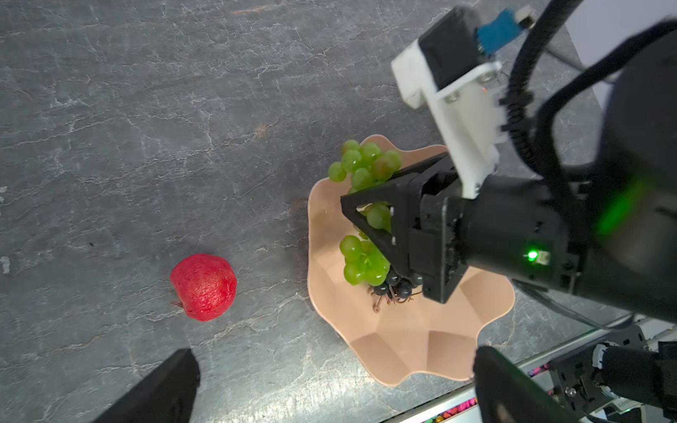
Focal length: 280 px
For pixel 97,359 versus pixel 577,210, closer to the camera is pixel 577,210.
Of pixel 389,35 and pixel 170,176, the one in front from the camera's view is pixel 170,176.
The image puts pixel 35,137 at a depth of 27.5 cm.
